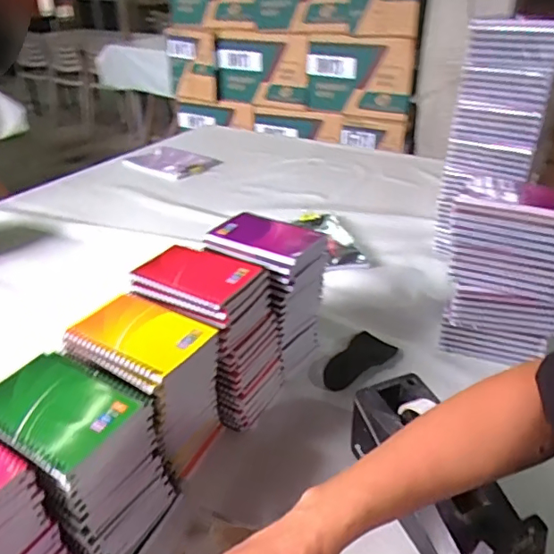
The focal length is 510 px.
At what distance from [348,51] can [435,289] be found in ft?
4.111

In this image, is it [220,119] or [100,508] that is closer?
[100,508]

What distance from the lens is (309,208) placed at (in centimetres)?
107.4

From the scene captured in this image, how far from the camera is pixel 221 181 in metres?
1.230

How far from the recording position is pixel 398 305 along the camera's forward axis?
790 millimetres

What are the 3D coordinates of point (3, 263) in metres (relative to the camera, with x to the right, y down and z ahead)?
(-0.486, -0.025, 0.909)

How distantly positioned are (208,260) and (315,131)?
5.090ft

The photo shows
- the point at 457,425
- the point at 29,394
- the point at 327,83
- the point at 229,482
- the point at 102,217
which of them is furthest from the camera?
the point at 327,83

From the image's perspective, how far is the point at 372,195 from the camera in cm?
119.1

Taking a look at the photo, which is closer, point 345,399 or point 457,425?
point 457,425

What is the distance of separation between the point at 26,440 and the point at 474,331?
20.98 inches

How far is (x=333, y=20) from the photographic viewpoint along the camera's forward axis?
5.401 feet

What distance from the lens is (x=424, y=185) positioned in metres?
1.210

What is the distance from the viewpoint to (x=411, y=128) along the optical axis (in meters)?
1.822

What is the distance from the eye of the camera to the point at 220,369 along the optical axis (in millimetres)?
551

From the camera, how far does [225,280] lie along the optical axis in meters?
0.554

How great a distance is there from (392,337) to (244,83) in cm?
146.9

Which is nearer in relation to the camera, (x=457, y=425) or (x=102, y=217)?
(x=457, y=425)

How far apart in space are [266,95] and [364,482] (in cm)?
177.5

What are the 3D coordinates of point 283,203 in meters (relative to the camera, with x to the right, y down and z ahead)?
(0.015, -0.161, 1.121)

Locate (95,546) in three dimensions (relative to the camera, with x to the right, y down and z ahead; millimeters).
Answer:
(-150, 222, 423)

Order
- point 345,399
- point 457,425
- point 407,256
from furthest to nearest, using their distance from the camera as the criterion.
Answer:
point 407,256, point 345,399, point 457,425

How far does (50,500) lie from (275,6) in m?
1.836
